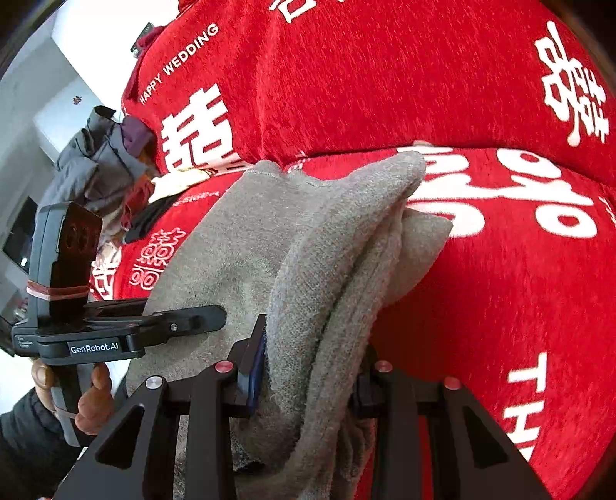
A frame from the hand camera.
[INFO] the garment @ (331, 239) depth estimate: 8.7 centimeters
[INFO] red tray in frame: no
